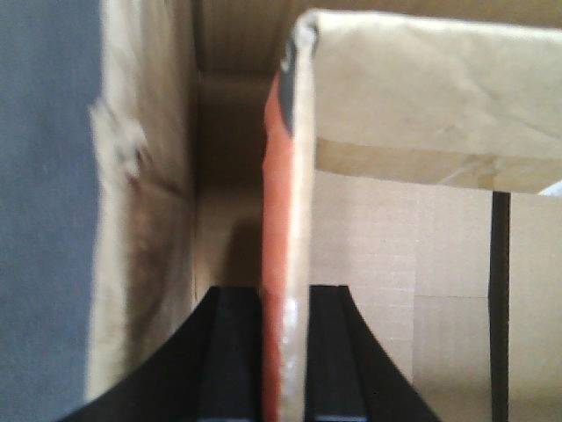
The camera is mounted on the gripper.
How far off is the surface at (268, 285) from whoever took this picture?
8.8 cm.
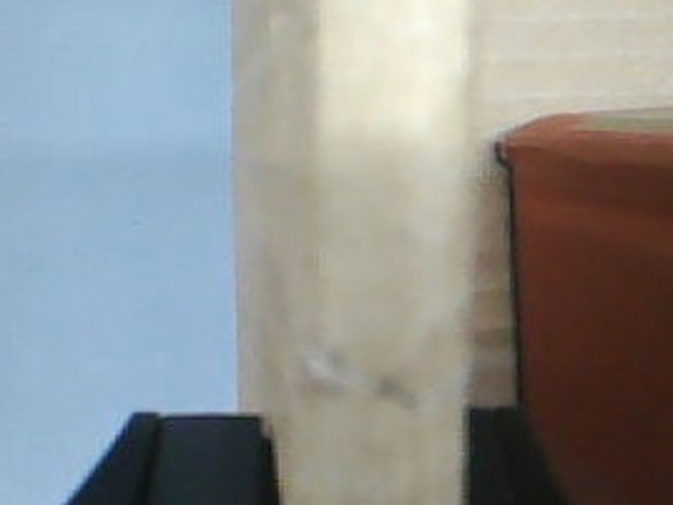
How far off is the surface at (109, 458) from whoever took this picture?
10.5 cm.
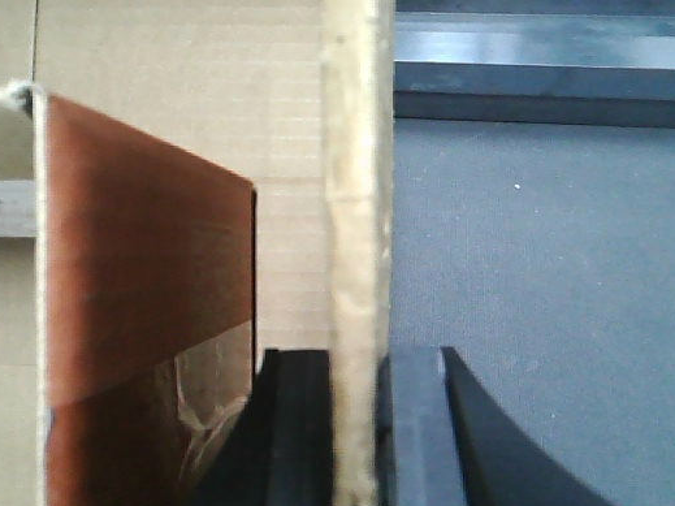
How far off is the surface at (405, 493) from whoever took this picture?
7.8 cm.
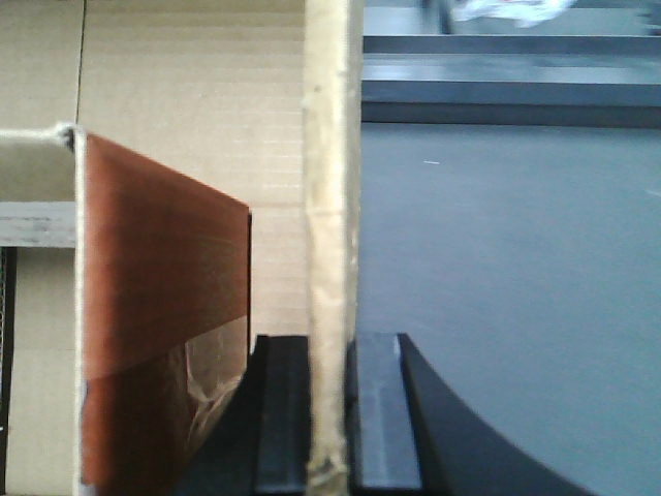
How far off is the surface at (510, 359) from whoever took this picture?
54.4 cm.
